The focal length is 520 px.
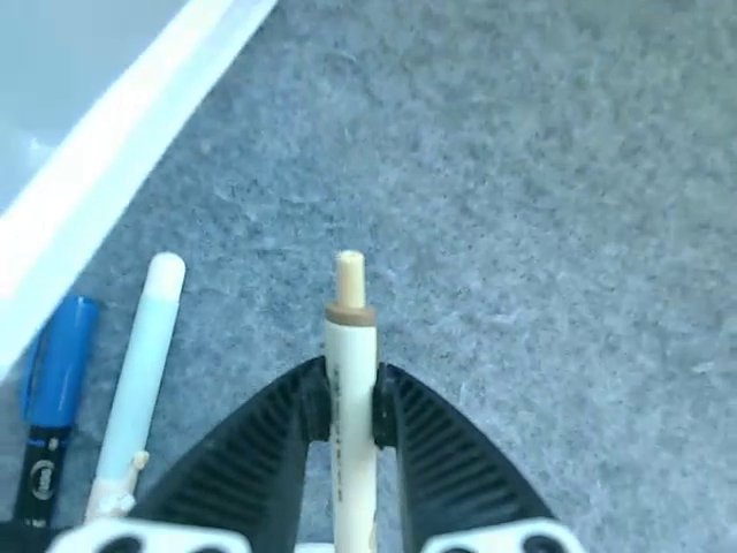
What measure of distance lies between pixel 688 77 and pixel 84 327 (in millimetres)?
235

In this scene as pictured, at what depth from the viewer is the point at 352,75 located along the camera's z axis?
0.622ft

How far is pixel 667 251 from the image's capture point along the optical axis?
0.189 metres

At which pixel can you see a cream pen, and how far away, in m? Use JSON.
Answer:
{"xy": [348, 334], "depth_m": 0.118}

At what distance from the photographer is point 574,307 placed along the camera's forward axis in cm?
18.4

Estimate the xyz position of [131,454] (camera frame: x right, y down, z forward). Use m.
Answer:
(-0.078, 0.055, 0.163)

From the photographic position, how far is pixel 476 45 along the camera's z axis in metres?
0.196

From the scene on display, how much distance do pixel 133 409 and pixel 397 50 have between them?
15.4 centimetres

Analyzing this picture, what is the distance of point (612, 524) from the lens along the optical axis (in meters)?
0.175

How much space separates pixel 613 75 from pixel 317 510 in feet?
0.622

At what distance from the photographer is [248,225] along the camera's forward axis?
181 millimetres

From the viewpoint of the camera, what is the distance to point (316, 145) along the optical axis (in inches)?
7.29

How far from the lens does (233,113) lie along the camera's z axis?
0.185 m

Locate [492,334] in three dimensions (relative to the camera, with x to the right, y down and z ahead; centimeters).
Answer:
(3.8, 2.0, 18.1)

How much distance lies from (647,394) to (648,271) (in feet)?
0.143
